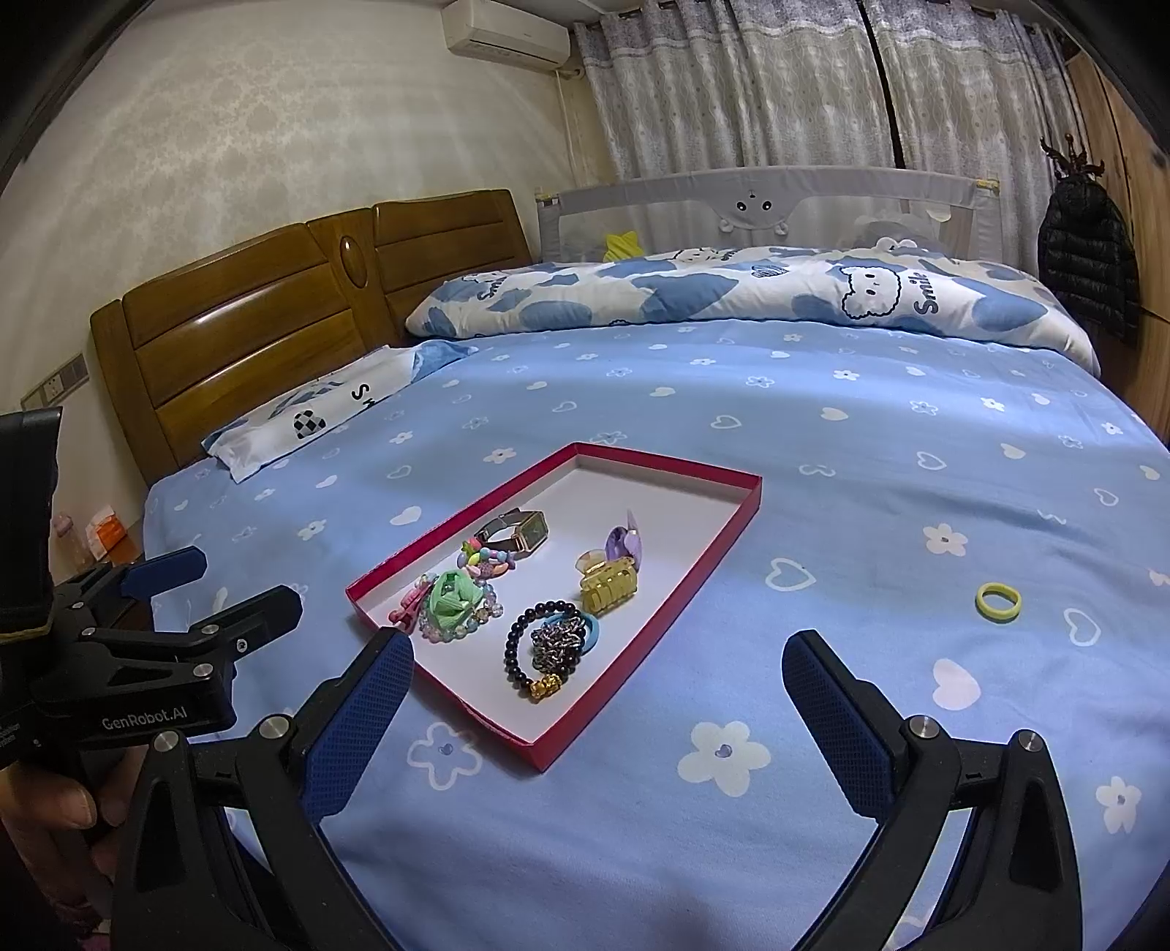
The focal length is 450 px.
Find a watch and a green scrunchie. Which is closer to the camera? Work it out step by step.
Watch: pixel (530, 529), depth ≈ 36.6 cm
Green scrunchie: pixel (453, 595), depth ≈ 31.3 cm
Comparison: 31.3 < 36.6
Closer to the camera: green scrunchie
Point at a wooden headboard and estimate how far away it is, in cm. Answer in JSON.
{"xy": [265, 331], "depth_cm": 96.6}
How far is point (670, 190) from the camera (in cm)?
140.1
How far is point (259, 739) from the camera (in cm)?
5.5
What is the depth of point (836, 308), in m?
0.847
